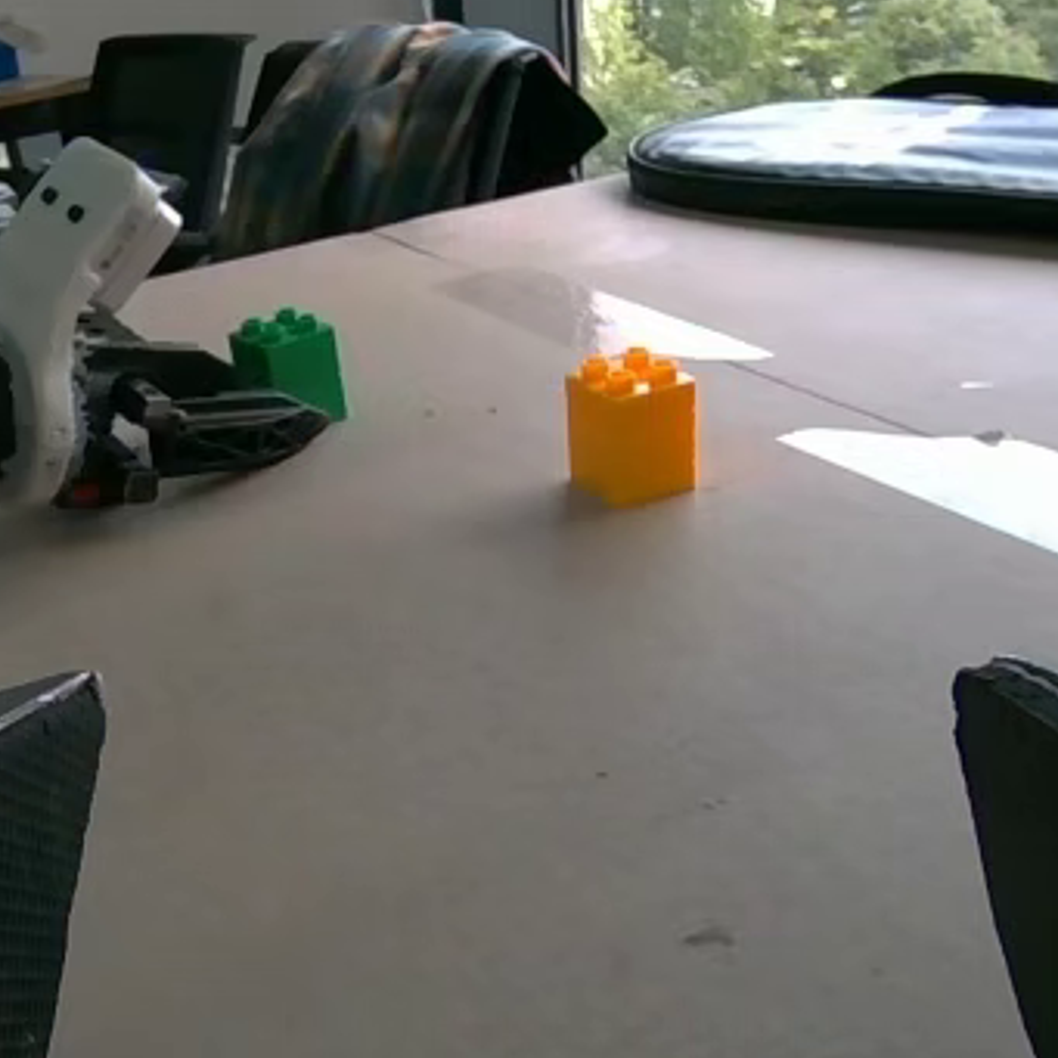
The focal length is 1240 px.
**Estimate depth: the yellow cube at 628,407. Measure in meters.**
0.383 meters

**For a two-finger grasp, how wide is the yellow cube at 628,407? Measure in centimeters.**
4.0 centimeters

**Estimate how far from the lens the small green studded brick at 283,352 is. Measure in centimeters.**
46.1 centimeters

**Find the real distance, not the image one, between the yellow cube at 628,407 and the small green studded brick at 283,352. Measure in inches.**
5.6 inches

